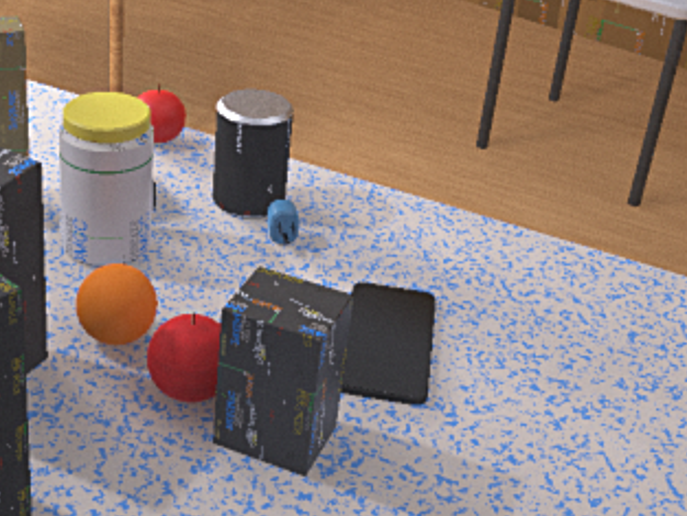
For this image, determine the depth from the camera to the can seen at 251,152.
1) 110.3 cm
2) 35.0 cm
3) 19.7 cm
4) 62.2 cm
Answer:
1
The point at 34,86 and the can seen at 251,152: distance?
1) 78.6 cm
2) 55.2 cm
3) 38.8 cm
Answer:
3
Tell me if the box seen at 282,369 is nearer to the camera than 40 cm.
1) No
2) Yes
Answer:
1
